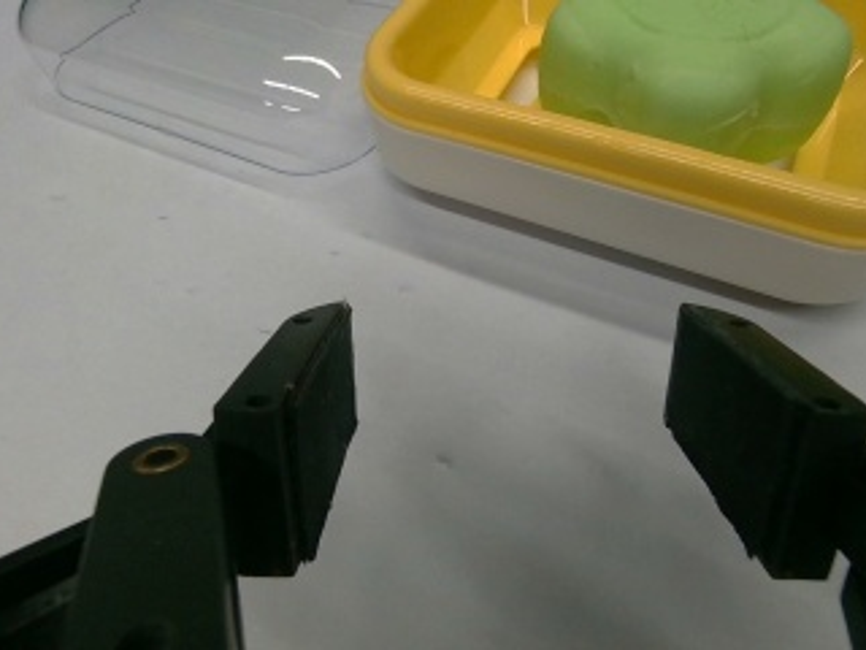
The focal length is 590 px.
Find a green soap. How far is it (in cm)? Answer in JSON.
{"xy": [713, 74], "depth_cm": 11.3}
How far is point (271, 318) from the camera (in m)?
0.144
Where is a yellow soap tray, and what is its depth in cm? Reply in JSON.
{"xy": [802, 228], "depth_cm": 10.9}
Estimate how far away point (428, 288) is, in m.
0.145
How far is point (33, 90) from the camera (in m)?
0.201
